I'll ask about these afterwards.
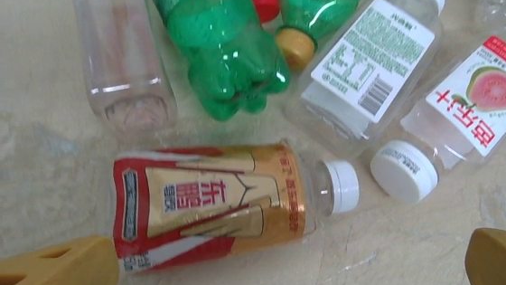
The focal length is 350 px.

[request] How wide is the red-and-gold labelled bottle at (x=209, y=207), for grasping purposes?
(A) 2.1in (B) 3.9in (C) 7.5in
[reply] (A) 2.1in
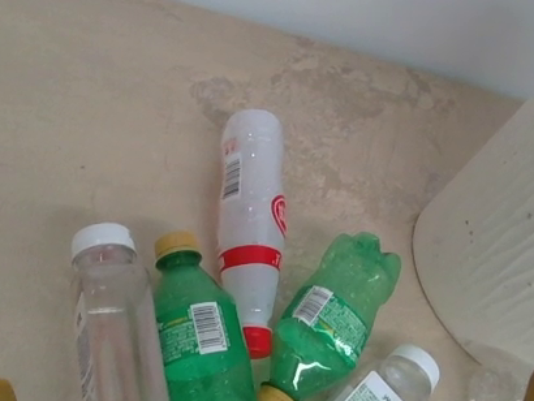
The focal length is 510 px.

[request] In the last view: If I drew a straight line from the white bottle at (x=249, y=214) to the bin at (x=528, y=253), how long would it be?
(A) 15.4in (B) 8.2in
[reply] (B) 8.2in
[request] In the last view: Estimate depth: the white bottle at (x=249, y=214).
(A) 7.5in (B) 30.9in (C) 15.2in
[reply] (C) 15.2in
